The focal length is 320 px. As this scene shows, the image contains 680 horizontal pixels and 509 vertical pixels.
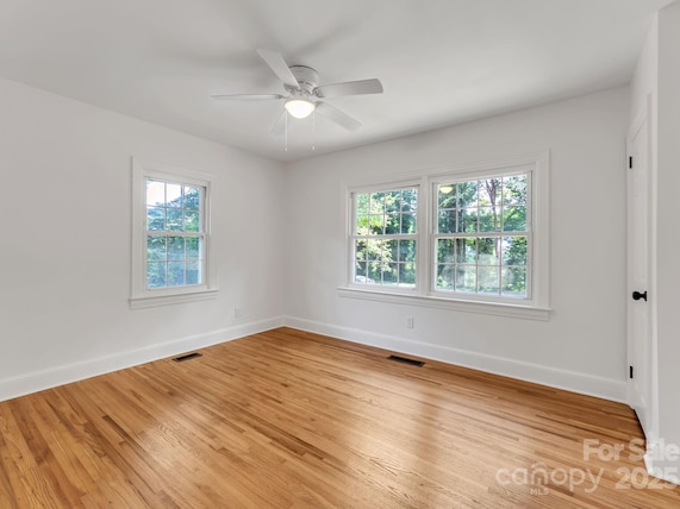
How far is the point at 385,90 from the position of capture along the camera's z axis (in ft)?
9.30

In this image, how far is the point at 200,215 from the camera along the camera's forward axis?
412cm

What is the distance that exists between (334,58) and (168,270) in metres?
2.94

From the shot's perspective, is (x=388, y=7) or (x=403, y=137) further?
(x=403, y=137)

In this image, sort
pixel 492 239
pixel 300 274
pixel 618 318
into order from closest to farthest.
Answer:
pixel 618 318
pixel 492 239
pixel 300 274

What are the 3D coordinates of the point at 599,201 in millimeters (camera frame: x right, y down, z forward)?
(2229, -457, 2911)

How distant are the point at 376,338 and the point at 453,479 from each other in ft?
7.86

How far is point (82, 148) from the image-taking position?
3.01 metres

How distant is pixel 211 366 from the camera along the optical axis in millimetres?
3388

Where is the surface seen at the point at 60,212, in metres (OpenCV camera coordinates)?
(-2.59, -0.39, 2.88)

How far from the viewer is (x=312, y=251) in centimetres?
491

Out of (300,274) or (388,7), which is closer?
(388,7)

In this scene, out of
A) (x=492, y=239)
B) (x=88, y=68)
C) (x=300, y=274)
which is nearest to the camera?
(x=88, y=68)

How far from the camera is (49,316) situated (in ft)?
9.23

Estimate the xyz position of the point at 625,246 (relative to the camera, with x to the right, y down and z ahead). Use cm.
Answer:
(236, -6, 281)

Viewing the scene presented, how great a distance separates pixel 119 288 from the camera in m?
3.29

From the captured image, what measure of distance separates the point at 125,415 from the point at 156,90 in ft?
8.77

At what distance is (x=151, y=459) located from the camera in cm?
187

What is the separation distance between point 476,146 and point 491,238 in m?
0.98

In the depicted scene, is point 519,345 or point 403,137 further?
point 403,137

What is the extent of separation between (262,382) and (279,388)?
0.72ft

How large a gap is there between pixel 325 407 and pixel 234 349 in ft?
6.13

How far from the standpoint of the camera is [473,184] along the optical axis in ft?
12.0
